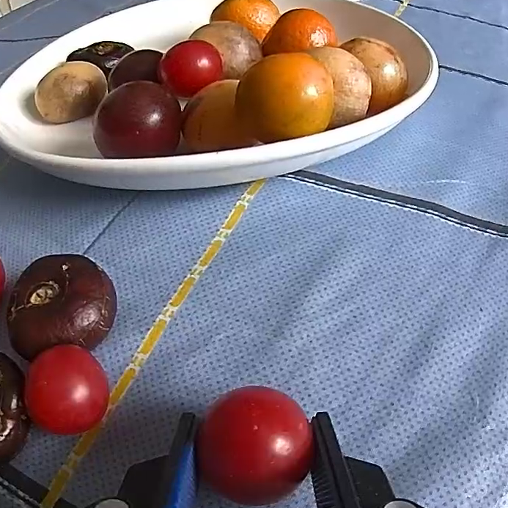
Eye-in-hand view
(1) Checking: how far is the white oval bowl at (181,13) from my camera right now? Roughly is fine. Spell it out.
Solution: two hundred ninety-seven millimetres
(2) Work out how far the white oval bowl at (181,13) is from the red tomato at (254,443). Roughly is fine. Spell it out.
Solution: three hundred thirty-seven millimetres
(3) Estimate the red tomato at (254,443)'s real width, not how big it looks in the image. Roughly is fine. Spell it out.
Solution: twenty-eight millimetres
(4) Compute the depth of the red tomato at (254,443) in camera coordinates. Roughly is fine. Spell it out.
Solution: one hundred two millimetres
